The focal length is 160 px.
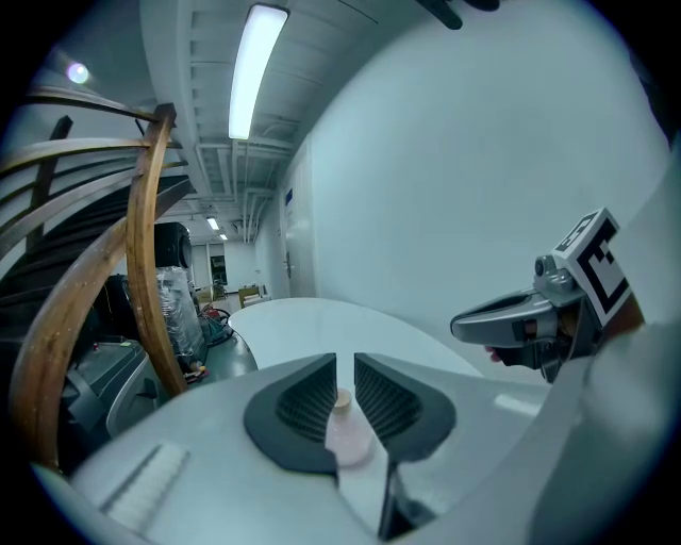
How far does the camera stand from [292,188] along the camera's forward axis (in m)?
1.561

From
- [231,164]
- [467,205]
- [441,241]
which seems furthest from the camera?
[231,164]

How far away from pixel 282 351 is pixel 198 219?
407.1 centimetres

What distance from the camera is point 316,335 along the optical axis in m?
0.529

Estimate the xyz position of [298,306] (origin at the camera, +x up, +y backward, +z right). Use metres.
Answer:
(-0.180, -0.886, -0.249)

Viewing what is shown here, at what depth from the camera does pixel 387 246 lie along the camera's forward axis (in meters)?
0.632

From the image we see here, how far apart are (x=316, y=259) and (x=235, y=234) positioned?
11.345 feet

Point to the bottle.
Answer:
[343,425]

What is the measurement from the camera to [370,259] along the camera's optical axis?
0.725 metres

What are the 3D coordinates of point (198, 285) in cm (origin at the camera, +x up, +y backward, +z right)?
(-32.8, -371.9, -413.0)

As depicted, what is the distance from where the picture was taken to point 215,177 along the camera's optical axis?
76.47 inches

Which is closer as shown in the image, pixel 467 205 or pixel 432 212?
pixel 467 205

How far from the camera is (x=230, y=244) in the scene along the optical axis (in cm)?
349.6

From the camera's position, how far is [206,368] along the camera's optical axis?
48.44 inches

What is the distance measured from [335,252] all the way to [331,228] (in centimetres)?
15.9

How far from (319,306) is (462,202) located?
0.767 metres

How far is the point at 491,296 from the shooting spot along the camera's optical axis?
34.2 cm

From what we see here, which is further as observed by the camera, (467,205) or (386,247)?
(386,247)
